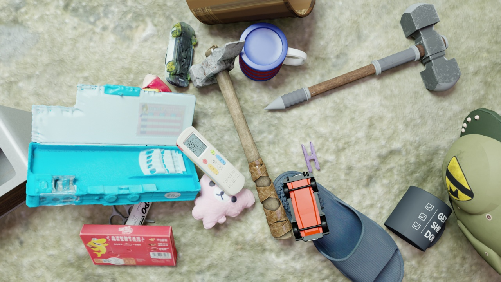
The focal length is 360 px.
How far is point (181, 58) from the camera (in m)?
0.578
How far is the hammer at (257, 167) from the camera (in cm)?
55.9
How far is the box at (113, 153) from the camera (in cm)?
52.3
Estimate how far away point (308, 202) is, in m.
0.512
